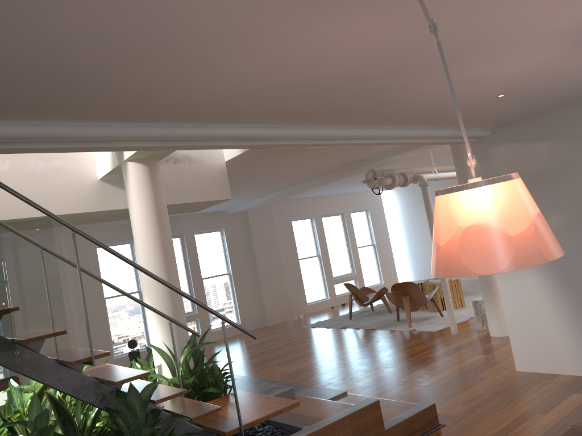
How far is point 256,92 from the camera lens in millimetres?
2522

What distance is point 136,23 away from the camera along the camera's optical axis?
163 cm

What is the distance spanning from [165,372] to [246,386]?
2.86 feet

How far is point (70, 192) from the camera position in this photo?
4.74 metres

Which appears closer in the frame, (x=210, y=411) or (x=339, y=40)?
(x=339, y=40)

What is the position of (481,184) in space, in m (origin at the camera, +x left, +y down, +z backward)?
(-0.50, -0.09, -1.32)

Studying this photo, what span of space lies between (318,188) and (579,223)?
693cm

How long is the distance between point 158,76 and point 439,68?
4.89 feet

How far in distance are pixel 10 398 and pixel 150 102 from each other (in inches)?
57.5

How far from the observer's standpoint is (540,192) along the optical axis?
14.9 ft

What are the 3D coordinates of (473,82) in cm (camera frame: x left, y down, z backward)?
(-112, -83, -309)

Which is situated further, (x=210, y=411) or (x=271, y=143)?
(x=271, y=143)

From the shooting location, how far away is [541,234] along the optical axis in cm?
130

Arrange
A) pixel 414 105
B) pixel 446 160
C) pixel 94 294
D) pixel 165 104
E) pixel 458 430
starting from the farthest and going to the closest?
pixel 446 160
pixel 94 294
pixel 458 430
pixel 414 105
pixel 165 104

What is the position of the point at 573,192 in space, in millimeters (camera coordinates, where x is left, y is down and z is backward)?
(-2419, -221, -4312)

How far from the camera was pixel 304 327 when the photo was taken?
399 inches

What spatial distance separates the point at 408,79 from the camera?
2782 millimetres

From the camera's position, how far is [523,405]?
158 inches

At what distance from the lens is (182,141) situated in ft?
9.82

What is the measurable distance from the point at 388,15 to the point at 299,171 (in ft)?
18.5

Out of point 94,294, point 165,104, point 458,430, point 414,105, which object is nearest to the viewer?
point 165,104

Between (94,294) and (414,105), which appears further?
(94,294)

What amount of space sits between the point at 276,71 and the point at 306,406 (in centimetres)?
276
